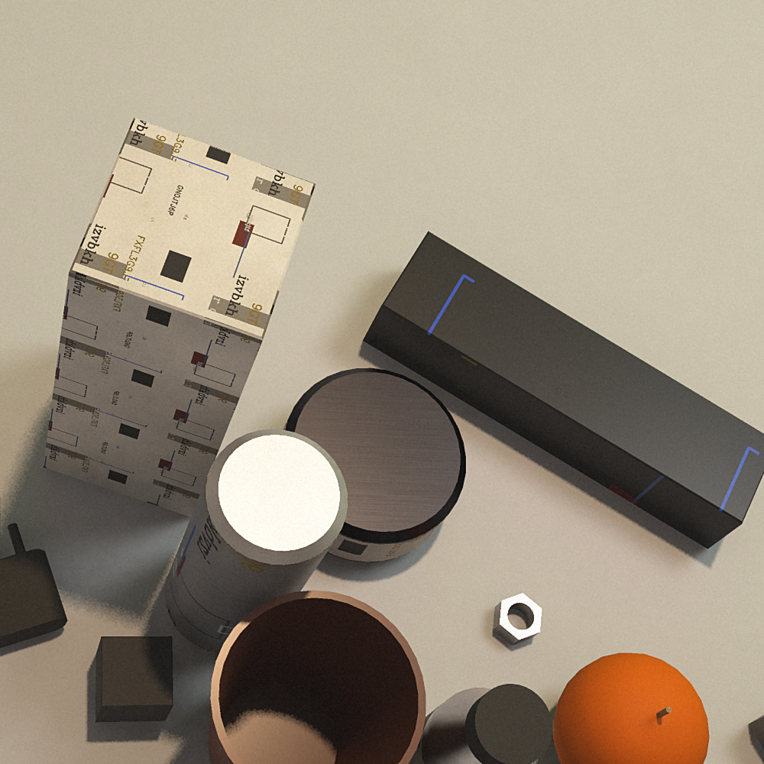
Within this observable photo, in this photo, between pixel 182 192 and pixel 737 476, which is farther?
pixel 737 476

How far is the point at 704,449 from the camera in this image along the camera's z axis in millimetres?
723

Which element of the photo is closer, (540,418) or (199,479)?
(199,479)

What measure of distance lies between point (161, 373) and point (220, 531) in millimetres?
64

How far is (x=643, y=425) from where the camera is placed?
0.720 meters

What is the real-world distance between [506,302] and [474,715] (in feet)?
0.773

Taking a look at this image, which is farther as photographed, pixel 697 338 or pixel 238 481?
pixel 697 338

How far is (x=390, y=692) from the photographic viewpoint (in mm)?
607

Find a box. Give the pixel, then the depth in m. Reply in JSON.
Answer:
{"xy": [571, 392], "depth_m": 0.718}

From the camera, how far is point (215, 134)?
0.775 metres

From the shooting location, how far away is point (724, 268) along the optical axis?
0.819 m

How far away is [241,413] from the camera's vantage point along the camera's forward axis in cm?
71.5

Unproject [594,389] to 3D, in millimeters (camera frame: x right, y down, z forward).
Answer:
(100, 3, 722)

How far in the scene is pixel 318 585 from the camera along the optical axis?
27.12 inches

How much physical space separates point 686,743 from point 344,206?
0.313 m

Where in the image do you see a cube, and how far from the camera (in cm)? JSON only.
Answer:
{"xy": [134, 678], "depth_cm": 62.2}

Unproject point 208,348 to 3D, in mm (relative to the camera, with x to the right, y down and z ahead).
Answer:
(-61, -12, 541)

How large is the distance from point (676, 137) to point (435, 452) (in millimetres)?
268

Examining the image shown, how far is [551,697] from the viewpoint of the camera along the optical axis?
69.4 cm
